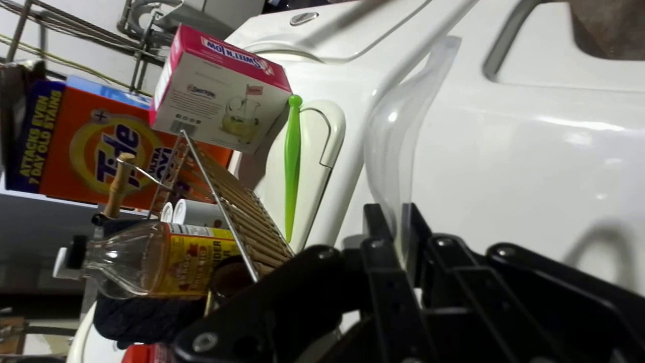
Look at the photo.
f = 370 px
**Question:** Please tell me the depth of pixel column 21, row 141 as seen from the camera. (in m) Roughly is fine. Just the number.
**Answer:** 0.48

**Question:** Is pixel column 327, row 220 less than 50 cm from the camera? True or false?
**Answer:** True

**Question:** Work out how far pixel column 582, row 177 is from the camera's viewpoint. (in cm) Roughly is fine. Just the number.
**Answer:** 22

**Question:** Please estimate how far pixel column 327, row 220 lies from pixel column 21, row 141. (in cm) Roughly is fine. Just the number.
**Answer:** 41

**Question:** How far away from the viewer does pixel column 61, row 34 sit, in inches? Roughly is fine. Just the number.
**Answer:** 65

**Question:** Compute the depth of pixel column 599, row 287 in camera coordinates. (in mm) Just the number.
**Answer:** 103

